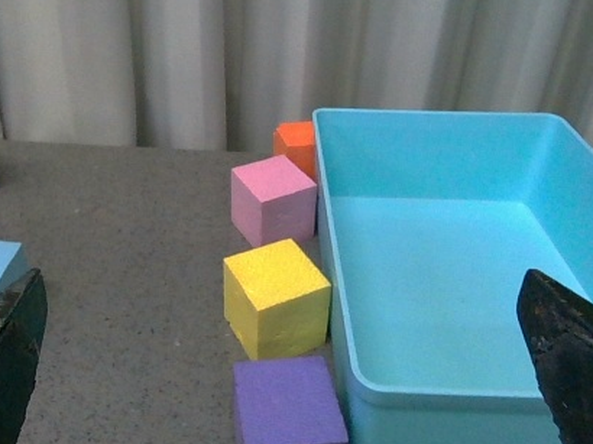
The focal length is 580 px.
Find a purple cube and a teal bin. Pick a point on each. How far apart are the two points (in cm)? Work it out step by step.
Purple cube: at (291, 437), depth ~ 31.0 cm
Teal bin: at (443, 206), depth ~ 60.2 cm
Offset in the image plane ~ 21.8 cm
Depth offset = 60.2 - 31.0 = 29.2 cm
Straight-line distance = sqrt(offset in the image plane**2 + depth offset**2) = sqrt(21.8**2 + 29.2**2) = 36.4 cm
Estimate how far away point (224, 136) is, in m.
0.72
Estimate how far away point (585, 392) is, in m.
0.08
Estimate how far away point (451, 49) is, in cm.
67.3
